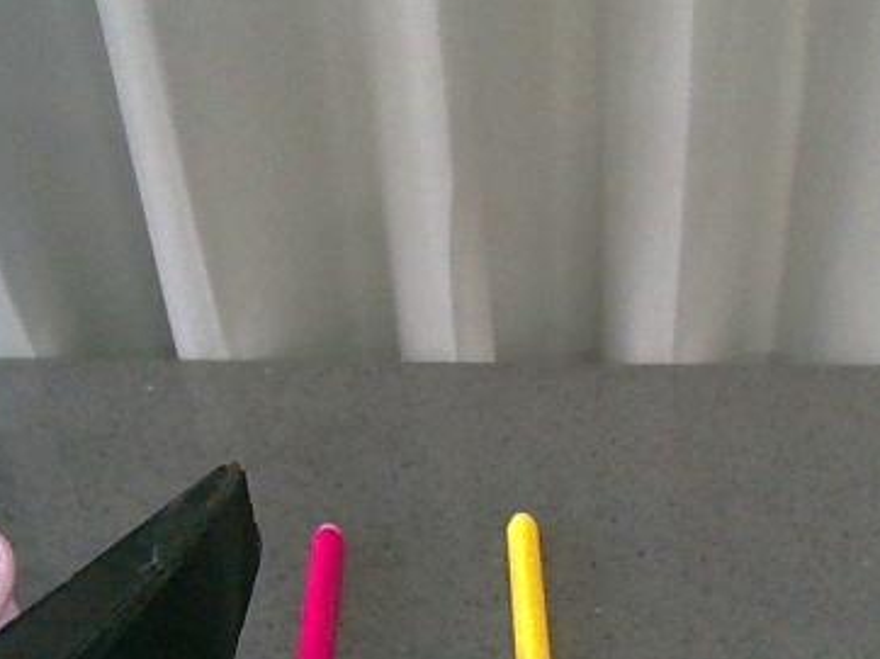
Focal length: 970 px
Question: Euclidean distance, fingertips → the pink pen near (326, 555)? Measure in cm. Tell me briefly.
Answer: Estimated at 41.1 centimetres.

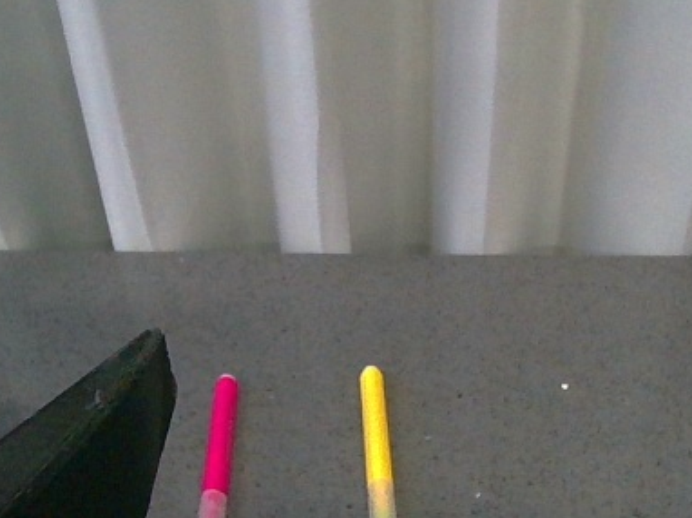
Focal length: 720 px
Question: Euclidean distance, fingertips → the pink pen near (218, 466)? Measure in cm. Tell me briefly.
Answer: Estimated at 37.3 centimetres.

